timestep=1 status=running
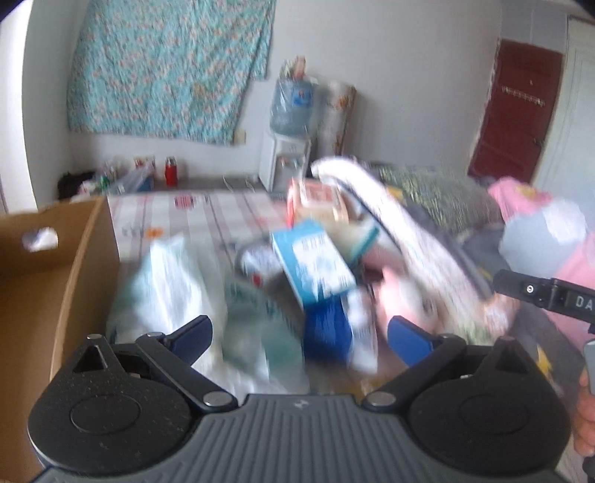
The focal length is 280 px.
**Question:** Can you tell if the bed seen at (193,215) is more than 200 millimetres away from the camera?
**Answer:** yes

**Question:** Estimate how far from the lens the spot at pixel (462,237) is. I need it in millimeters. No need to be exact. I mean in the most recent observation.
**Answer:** 546

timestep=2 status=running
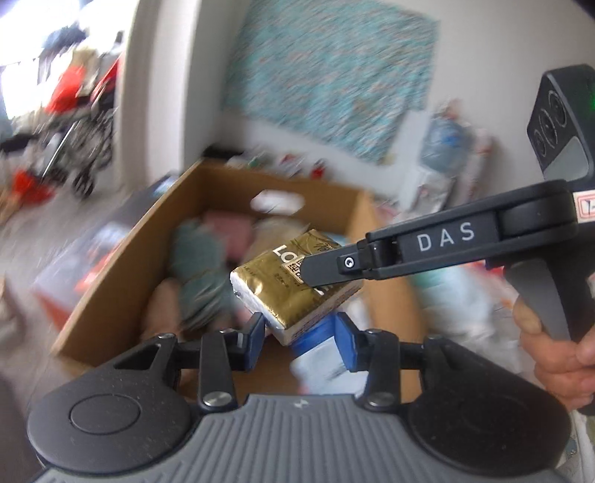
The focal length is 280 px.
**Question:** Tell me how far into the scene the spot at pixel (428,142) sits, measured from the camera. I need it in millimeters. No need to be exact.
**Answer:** 1637

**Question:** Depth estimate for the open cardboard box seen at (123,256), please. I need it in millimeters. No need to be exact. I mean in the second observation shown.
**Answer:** 220

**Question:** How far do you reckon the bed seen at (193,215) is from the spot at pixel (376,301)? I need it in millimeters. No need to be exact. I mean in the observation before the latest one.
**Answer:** 391

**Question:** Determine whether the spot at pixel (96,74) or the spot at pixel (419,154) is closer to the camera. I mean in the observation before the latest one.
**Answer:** spot at pixel (96,74)

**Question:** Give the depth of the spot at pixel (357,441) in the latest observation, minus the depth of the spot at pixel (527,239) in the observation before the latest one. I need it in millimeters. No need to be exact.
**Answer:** -365

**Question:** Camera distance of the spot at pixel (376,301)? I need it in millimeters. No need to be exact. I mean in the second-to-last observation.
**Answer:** 329

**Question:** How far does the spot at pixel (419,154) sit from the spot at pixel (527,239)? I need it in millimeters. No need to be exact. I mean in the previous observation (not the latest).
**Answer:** 2209

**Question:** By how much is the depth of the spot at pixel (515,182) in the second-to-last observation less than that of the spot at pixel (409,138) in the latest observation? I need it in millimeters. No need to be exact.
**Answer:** 1108

